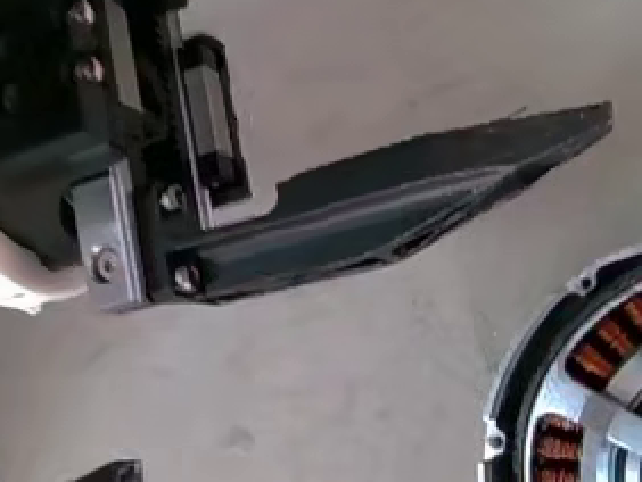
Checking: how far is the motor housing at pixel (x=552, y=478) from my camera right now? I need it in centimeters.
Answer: 18.6cm.
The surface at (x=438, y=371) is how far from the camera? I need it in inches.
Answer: 8.9in.
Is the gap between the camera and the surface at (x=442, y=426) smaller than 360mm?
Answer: Yes.
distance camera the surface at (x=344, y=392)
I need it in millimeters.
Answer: 239mm.
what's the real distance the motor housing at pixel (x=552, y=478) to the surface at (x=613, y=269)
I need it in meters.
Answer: 0.044m.
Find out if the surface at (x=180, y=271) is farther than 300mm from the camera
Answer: No.
